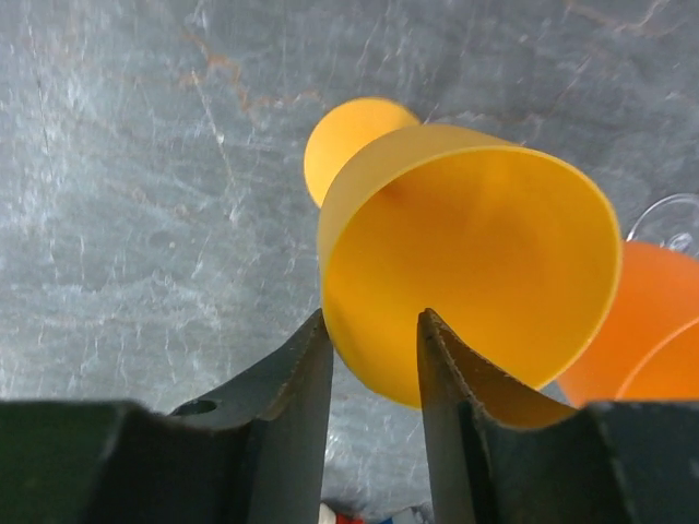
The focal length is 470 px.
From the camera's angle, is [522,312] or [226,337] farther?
[226,337]

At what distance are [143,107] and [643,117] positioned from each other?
0.294m

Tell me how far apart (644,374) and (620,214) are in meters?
0.144

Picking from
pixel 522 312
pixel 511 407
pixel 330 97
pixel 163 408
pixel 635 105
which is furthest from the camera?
pixel 163 408

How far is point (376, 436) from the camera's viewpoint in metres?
0.369

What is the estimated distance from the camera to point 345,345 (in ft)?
0.456

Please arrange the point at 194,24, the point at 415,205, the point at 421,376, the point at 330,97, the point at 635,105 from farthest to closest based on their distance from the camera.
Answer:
the point at 635,105 > the point at 330,97 > the point at 194,24 > the point at 415,205 > the point at 421,376

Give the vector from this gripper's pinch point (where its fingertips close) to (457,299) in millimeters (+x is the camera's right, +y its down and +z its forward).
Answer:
(34, -3, 32)

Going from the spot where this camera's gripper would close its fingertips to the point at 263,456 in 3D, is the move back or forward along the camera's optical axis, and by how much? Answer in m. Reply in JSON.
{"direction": "back", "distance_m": 0.086}

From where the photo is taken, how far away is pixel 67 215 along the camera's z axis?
0.266 meters

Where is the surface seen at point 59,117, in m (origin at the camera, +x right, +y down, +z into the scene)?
(-0.145, -0.072, 0.245)

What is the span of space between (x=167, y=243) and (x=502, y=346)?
0.667 feet

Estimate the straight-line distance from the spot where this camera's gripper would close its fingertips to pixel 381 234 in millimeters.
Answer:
64

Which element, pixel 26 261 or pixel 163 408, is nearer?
pixel 26 261

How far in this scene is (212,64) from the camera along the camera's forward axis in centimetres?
24.3

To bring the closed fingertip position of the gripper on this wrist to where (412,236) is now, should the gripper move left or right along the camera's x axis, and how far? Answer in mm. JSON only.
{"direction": "right", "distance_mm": 19}

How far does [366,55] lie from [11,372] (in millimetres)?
285

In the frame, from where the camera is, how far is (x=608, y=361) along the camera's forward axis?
0.523ft

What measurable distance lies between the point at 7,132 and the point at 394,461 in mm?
338

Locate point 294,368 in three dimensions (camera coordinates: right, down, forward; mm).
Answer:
(-11, 21, 95)

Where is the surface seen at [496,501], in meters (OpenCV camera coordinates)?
(0.019, 0.031, 0.060)

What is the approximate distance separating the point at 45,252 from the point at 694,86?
401mm

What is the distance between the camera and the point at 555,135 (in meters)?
0.284

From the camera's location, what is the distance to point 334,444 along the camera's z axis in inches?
14.41

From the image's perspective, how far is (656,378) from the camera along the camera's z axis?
0.678ft

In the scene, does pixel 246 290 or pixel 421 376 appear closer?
pixel 421 376

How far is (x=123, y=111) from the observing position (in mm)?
247
